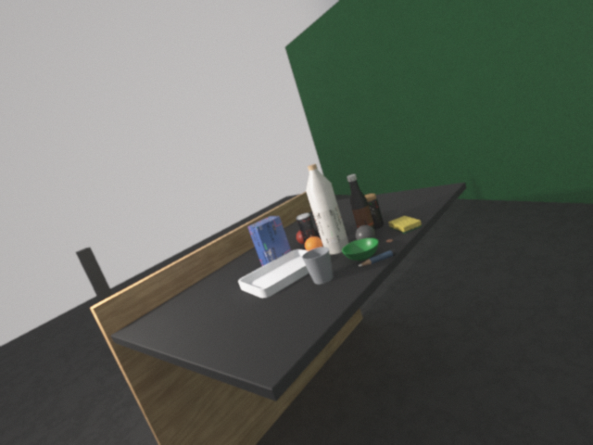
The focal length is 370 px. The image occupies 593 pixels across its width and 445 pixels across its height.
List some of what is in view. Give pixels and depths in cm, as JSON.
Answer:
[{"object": "cup", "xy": [319, 264], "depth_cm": 104.5}, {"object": "tray", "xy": [274, 274], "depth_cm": 125.0}, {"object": "sponge", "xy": [405, 224], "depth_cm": 125.3}, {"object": "bottle", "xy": [326, 211], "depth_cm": 123.0}]

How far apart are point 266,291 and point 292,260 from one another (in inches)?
9.93

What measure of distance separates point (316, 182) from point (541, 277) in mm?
1696

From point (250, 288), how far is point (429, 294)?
5.129ft

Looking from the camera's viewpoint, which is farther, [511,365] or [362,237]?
[511,365]

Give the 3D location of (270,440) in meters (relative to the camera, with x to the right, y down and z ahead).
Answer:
(-0.116, 0.957, 1.612)

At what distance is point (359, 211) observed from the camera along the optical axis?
4.202ft

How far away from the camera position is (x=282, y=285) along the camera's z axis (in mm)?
1124

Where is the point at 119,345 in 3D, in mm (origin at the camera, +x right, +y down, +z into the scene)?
(-592, 410, 1226)

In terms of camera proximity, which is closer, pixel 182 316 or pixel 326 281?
pixel 326 281

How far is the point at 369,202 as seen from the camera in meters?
1.351

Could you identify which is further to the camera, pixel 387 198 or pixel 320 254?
pixel 387 198

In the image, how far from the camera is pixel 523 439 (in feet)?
4.158

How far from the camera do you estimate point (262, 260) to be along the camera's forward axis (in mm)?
1340

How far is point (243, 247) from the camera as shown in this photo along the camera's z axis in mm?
1647

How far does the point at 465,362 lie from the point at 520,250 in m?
1.188

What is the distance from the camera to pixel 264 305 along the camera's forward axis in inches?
41.40

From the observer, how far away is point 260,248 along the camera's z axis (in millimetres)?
1315
